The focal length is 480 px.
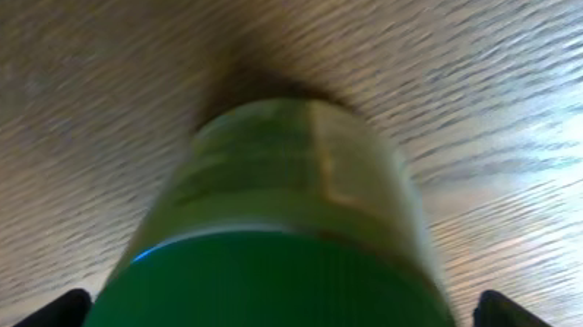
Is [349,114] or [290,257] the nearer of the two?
[290,257]

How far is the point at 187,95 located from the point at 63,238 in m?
0.067

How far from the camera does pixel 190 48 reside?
0.121 meters

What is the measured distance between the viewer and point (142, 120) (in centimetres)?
13.1

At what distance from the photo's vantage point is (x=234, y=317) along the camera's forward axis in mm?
63

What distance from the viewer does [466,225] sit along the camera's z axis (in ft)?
0.460

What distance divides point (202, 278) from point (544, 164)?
103mm

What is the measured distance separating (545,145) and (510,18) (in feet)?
0.120

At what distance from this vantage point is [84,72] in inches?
4.93

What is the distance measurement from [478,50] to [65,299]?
4.20 inches

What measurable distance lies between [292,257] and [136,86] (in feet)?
0.255

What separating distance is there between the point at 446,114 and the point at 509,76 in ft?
0.058

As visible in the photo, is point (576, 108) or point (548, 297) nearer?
point (576, 108)

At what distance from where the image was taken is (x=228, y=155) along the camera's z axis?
10.1 cm

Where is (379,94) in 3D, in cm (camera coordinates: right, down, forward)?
(2.3, -1.8, 12.3)

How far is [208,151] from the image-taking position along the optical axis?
0.358 feet

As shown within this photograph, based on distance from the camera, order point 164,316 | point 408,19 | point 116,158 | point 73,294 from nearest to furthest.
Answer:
point 164,316, point 73,294, point 408,19, point 116,158

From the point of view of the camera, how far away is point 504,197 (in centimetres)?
13.5

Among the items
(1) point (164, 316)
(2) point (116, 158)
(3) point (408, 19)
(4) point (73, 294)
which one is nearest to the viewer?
(1) point (164, 316)

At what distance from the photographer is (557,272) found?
14.6 centimetres

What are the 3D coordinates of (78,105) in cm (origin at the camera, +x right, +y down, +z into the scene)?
(-6.0, -1.6, 13.0)

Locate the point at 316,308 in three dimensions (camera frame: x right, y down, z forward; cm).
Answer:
(0.3, 2.0, 6.5)
